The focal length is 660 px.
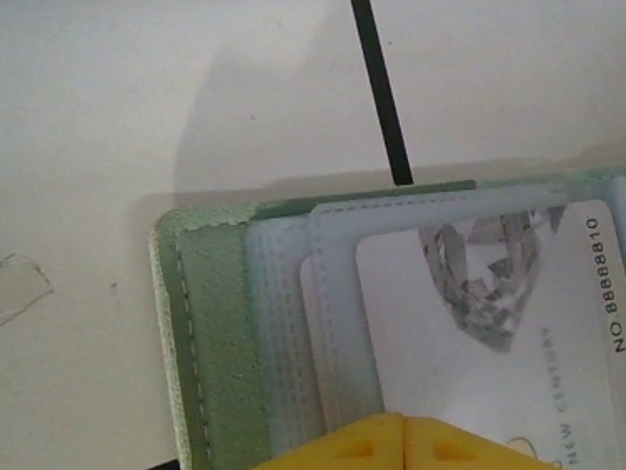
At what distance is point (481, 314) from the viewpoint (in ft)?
0.347

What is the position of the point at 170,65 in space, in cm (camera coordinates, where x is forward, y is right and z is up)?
(10.2, -2.1, 2.6)

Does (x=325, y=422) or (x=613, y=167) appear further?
(x=613, y=167)

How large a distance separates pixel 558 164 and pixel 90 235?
0.089 metres

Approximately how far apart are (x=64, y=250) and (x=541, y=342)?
0.076 metres

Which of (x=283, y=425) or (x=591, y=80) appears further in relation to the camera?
(x=591, y=80)

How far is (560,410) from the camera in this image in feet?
0.356

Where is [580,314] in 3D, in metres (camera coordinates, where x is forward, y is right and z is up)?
(0.113, 0.047, -0.014)

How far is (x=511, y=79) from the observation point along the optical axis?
127 mm

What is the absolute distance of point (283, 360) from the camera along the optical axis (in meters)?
0.099

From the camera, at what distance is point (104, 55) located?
0.099 m

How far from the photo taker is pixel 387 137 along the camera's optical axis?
4.54 inches

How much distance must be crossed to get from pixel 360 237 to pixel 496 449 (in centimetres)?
3.7

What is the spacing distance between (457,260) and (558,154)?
4.2 cm

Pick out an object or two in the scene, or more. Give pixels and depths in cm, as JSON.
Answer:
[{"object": "grey-green wallet", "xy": [213, 342], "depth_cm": 9.8}, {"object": "white glossy credit card", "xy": [513, 334], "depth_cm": 10.7}]

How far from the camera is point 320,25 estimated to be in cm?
11.2

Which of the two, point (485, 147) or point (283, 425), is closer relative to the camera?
point (283, 425)

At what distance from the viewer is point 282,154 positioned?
0.353ft
